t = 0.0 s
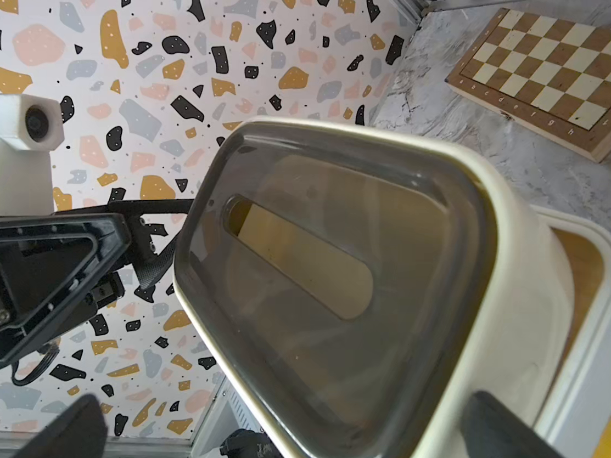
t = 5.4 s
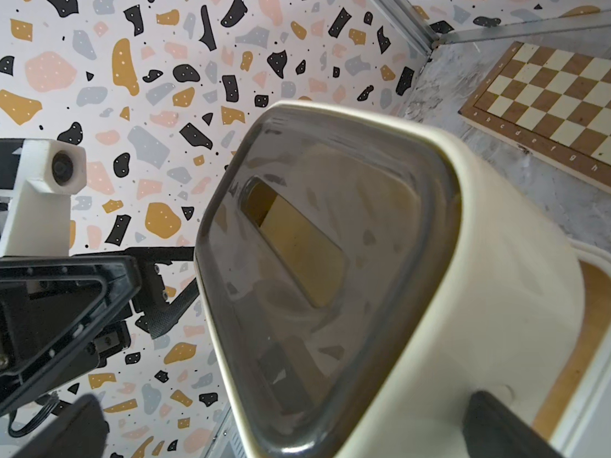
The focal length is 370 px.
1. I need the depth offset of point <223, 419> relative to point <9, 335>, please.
64.6 centimetres
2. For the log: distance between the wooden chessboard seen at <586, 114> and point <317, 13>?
43.8 centimetres
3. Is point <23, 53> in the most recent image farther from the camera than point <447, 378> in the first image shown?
Yes
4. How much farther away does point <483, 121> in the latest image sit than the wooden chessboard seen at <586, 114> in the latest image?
9.9 centimetres
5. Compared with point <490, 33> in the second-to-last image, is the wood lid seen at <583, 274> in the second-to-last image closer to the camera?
Yes
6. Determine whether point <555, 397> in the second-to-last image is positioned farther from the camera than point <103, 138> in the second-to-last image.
No
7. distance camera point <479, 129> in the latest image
56.3 centimetres
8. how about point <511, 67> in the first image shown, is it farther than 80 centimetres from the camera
No
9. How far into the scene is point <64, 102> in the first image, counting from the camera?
53.1 centimetres
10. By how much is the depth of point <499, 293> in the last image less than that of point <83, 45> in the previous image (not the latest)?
41.2 centimetres
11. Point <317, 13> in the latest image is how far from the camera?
64.1 centimetres
